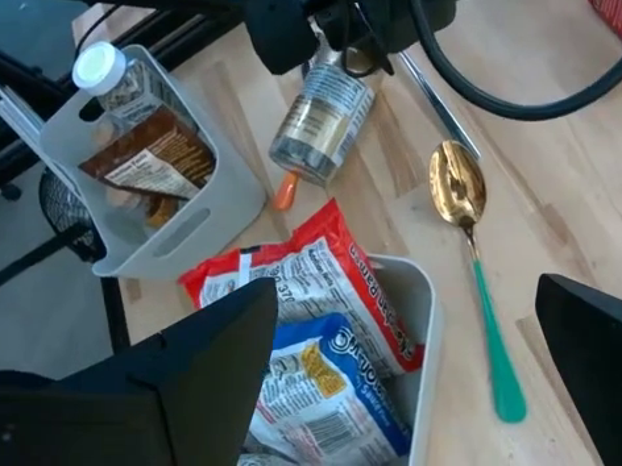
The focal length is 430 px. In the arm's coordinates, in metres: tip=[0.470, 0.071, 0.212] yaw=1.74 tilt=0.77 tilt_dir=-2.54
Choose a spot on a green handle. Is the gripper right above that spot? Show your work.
Green handle: pixel (496, 340)
Spot straight below the gripper: (507, 343)
Offset right in the image ≈ -0.008 m
Offset up in the image ≈ 0.002 m
Image right, in the arm's axes = (cos(yaw), sin(yaw)) = (cos(1.74), sin(1.74)) = (-0.168, 0.986)
Image up, in the arm's axes = (-sin(yaw), cos(yaw)) = (-0.986, -0.168)
Move = offset right × image right + offset up × image up = -0.008 × (-0.168, 0.986) + 0.002 × (-0.986, -0.168) = (-0.001, -0.008) m
Goal = tip + move = (0.470, 0.071) + (-0.001, -0.008) = (0.469, 0.063) m
Distance to move = √((-0.001)² + (-0.008)²) = 0.008 m
Lined up (within 0.02 m)? 0.008 < 0.02, so yes
